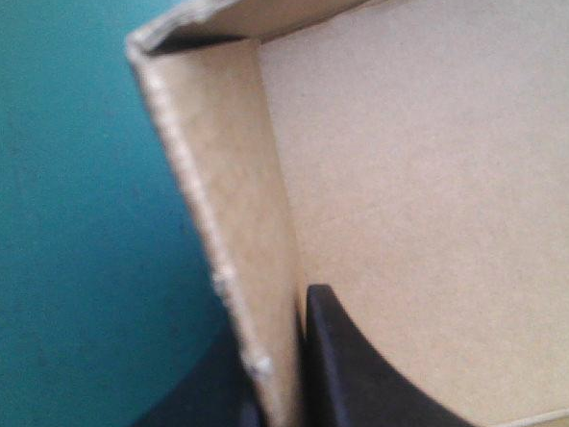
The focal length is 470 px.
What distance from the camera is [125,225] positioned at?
21.6 centimetres

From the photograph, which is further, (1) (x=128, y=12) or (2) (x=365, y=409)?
(1) (x=128, y=12)

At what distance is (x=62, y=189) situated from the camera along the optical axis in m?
0.216

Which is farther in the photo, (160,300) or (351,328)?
(160,300)

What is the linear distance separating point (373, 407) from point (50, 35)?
21.8cm

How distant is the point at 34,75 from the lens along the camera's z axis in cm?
21.6

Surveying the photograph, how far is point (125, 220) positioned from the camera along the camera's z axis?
216 mm

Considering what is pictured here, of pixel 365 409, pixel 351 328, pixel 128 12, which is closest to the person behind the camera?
pixel 365 409

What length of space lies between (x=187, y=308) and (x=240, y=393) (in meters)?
0.149

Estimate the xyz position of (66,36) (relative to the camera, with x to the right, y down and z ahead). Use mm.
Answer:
(-99, -81, 215)

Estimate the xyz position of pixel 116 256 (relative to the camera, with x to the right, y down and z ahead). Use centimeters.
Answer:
(-7.6, 1.9, 21.7)

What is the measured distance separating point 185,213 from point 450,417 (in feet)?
0.548

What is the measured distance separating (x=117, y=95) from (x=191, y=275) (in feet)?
0.290

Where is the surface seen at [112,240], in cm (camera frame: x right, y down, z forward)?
(-7.8, 1.2, 21.7)

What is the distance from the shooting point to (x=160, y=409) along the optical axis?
2.76 inches

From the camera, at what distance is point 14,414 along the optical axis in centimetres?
21.9

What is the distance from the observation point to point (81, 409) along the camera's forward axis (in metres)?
0.219

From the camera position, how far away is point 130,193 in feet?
0.709

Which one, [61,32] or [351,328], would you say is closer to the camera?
[351,328]

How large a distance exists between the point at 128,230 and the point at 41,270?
0.043 metres

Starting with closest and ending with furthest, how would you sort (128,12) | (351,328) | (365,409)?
(365,409) → (351,328) → (128,12)

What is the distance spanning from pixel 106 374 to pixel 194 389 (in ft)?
0.538

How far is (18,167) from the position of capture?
21.6cm
